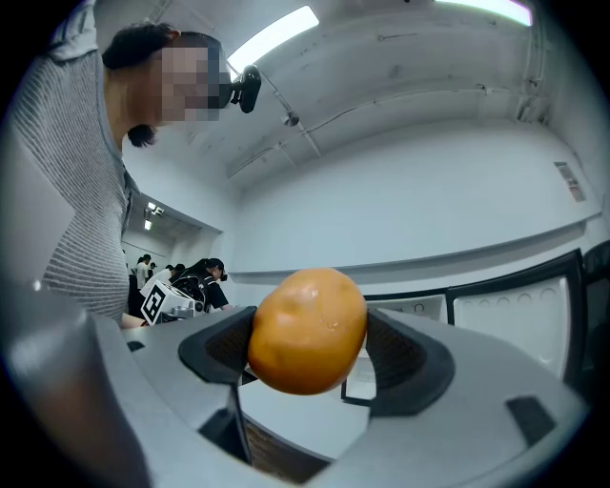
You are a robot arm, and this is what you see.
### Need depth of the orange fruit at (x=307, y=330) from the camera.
0.07 m

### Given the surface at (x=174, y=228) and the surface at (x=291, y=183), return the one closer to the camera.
the surface at (x=291, y=183)

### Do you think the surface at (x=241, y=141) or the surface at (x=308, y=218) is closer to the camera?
the surface at (x=308, y=218)

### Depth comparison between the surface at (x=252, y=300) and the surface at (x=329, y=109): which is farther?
the surface at (x=252, y=300)

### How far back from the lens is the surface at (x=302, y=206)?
1.74 m

